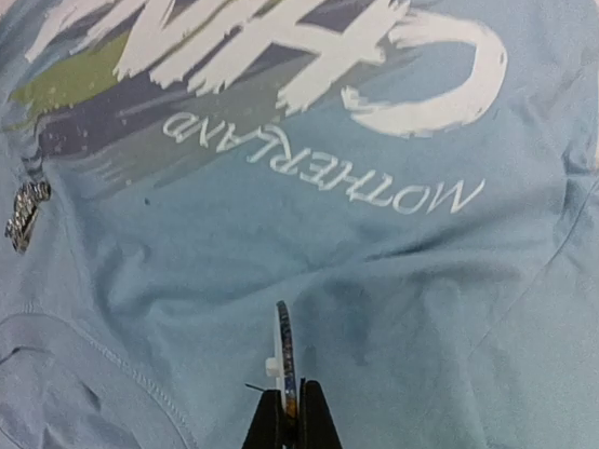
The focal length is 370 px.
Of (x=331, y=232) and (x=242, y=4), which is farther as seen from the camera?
(x=242, y=4)

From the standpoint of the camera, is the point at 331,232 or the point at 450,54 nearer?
the point at 331,232

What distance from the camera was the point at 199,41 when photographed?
19.2 cm

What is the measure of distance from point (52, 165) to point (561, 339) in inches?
10.93

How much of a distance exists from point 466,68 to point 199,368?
197 millimetres

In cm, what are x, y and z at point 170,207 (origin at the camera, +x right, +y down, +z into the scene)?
(-5.9, -0.8, 16.5)

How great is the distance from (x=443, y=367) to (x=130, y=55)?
0.773 feet

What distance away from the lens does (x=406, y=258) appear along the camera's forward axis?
15.0cm

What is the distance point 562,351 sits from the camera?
136mm

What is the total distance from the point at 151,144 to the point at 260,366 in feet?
0.390

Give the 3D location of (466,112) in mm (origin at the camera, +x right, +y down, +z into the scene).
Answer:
(84, -55, 167)

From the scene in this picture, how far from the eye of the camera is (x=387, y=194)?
6.25 inches

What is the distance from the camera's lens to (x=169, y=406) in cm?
13.9

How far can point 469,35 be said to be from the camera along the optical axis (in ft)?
0.594

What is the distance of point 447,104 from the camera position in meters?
0.169

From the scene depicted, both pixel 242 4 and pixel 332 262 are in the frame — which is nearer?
pixel 332 262

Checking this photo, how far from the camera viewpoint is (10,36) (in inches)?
8.68

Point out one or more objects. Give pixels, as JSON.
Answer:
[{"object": "brooch", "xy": [283, 343]}]
